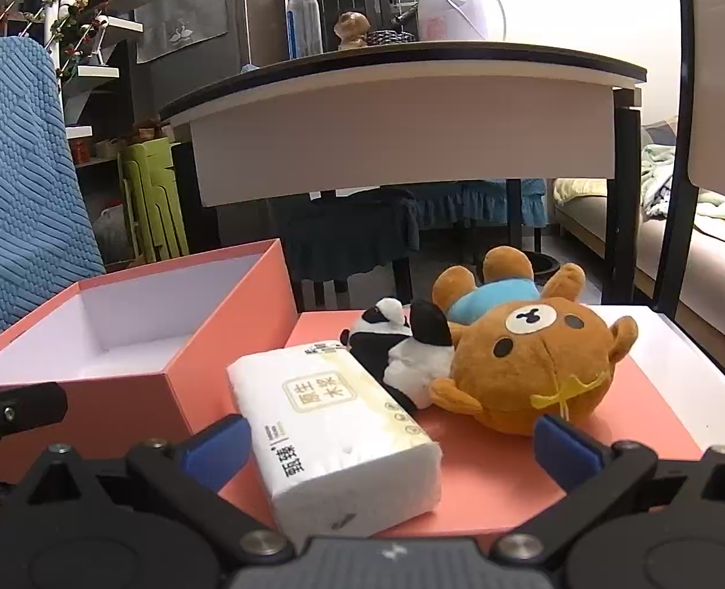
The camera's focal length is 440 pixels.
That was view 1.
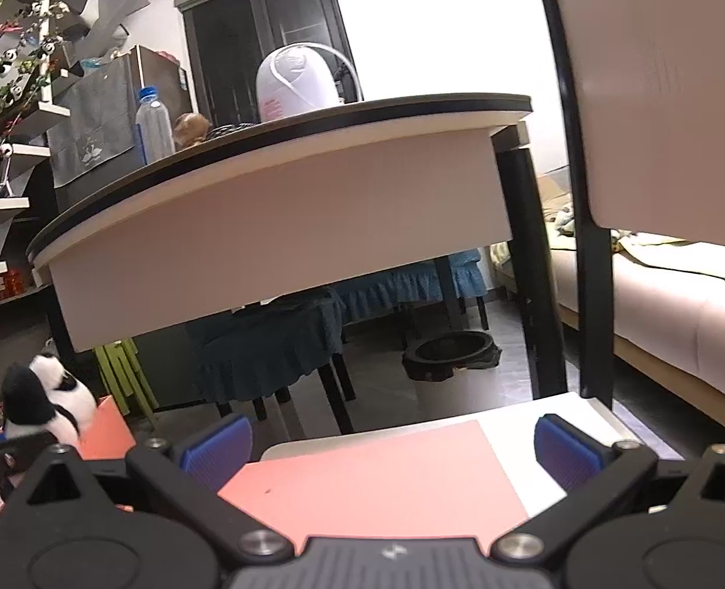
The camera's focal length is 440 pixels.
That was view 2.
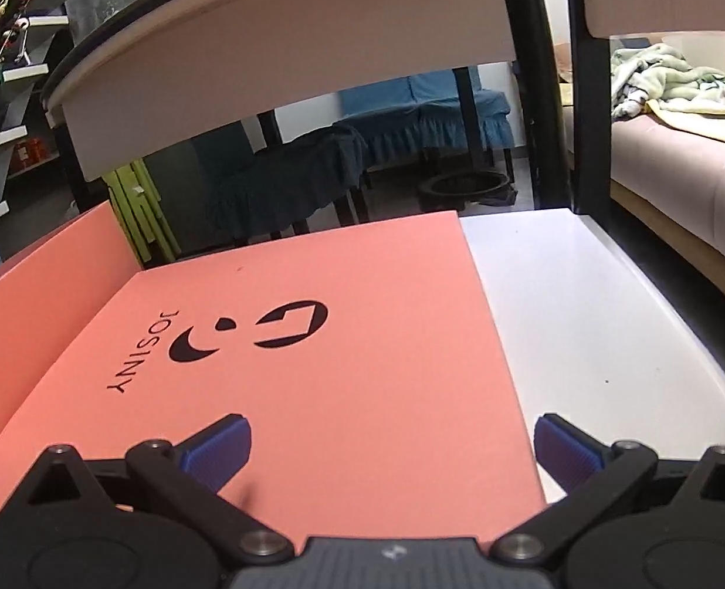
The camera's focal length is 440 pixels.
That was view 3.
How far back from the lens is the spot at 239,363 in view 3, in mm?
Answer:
I'd say 237 mm.
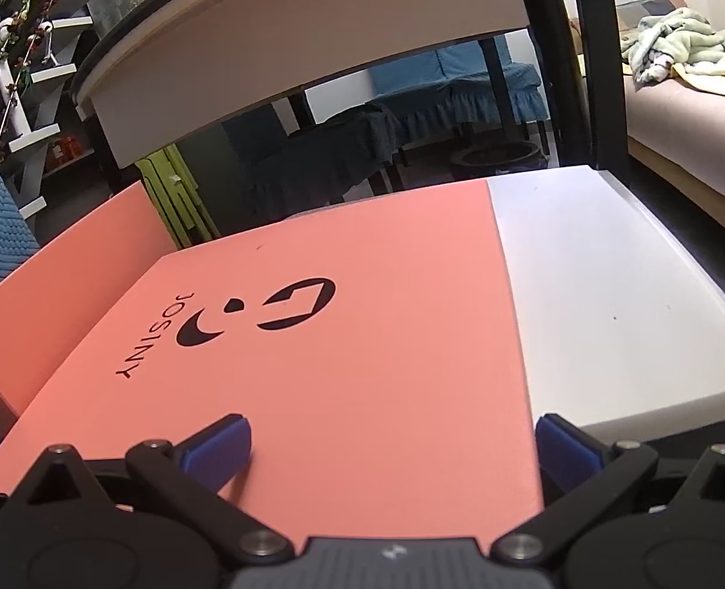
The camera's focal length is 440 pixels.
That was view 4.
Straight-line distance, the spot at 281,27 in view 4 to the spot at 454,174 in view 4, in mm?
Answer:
Somewhere around 615 mm.
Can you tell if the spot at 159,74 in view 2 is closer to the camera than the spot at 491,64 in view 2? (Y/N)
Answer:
Y
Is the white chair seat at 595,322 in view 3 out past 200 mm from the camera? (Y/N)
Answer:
Y
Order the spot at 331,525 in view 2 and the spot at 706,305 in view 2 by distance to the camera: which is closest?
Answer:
The nearer one is the spot at 331,525 in view 2.
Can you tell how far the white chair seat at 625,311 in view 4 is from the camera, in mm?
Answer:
About 204 mm.
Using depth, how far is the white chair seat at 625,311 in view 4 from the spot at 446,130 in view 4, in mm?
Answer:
About 1756 mm.
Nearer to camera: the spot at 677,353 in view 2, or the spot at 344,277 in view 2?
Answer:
The spot at 344,277 in view 2 is closer.
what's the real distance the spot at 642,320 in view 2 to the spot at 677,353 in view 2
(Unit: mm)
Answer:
Estimated: 144 mm.
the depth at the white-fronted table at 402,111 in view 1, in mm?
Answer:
About 580 mm from the camera.
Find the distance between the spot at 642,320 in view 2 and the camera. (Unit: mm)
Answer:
About 843 mm from the camera.
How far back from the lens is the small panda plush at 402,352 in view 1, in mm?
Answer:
That's 318 mm.
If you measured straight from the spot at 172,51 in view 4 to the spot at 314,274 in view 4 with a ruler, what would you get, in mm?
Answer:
About 493 mm.
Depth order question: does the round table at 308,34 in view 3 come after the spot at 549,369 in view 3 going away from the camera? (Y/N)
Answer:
Y
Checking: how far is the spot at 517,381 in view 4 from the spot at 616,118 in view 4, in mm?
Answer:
They're about 365 mm apart.
